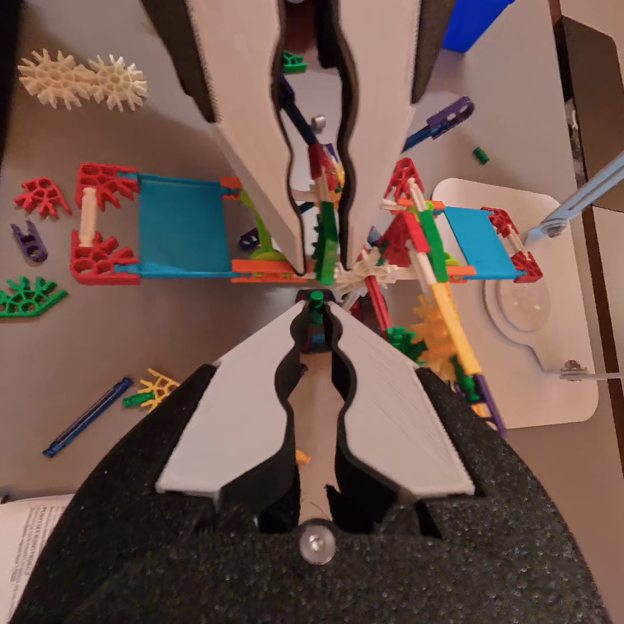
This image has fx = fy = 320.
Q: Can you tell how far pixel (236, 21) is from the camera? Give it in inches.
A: 3.9 inches or so.
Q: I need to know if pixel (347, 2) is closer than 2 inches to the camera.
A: No.
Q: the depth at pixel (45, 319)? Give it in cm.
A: Approximately 19.4 centimeters.
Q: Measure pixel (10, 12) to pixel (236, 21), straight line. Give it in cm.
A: Roughly 23.2 centimeters.
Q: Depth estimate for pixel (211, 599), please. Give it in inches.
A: That's 1.7 inches.
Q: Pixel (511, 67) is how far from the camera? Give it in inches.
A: Maybe 14.7 inches.
